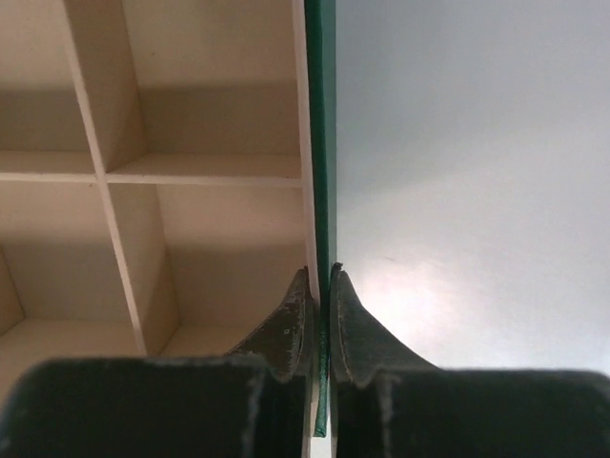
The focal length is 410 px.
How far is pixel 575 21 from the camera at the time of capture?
0.129 meters

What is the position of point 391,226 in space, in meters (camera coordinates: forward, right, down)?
(0.167, 0.036, -0.001)

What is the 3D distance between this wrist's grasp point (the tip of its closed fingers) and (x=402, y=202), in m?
0.045

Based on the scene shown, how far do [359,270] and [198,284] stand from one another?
0.068 metres

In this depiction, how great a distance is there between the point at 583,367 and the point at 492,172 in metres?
0.108

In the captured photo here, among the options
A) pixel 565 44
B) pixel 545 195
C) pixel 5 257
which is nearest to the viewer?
pixel 565 44

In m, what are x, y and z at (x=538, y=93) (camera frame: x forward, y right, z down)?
(0.139, 0.082, -0.048)

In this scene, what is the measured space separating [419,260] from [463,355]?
2.19 inches

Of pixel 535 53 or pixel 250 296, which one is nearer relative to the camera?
pixel 535 53

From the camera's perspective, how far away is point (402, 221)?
0.166m

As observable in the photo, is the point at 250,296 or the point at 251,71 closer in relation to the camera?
the point at 251,71

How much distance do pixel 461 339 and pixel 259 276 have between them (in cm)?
9.7

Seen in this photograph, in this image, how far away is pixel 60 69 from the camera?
0.148 m

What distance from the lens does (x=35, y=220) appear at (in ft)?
0.564

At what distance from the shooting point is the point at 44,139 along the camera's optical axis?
0.158 m

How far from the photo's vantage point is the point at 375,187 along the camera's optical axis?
16.1 cm

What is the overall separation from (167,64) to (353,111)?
6.6 centimetres

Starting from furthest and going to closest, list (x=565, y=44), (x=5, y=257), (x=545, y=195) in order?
1. (x=5, y=257)
2. (x=545, y=195)
3. (x=565, y=44)

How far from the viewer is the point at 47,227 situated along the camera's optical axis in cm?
17.2

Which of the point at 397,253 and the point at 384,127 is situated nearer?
the point at 384,127

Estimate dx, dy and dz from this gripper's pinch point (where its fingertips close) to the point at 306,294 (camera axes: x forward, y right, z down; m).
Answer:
(-0.033, -0.006, 0.001)

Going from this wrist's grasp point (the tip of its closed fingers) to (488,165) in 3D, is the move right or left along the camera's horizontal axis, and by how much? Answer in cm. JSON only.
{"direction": "right", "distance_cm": 6.3}

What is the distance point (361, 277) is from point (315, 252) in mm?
67

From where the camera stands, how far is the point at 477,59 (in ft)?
0.452

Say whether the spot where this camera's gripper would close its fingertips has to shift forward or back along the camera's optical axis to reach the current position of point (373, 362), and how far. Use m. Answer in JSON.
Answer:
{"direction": "back", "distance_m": 0.077}

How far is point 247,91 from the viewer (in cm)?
14.0

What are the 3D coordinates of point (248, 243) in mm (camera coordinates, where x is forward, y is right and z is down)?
(162, -22, 6)
